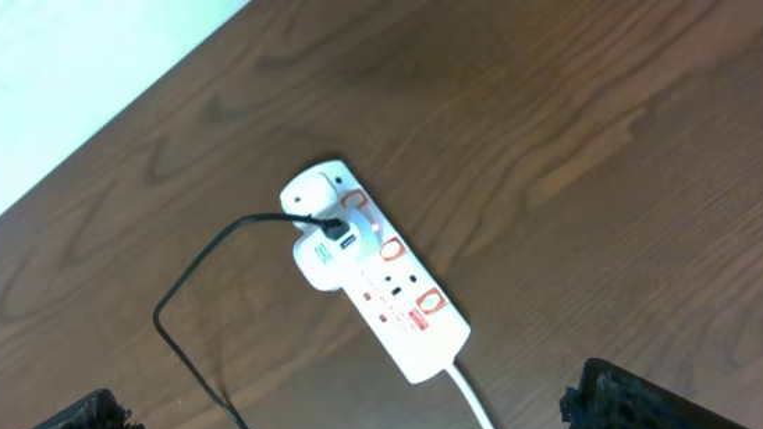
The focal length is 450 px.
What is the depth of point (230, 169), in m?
0.459
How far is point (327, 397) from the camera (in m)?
0.403
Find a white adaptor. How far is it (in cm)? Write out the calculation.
Position in the image: (362, 263)
Edge pixels: (294, 180), (441, 369)
Apparent span = sqrt((441 - 294)^2 + (369 - 180)^2) = 239 px
Real span ≈ 20.5 cm
Distance from the camera = focal length * real span / apparent span = 450 * 20.5 / 239 = 38.6 cm
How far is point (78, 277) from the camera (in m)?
0.488
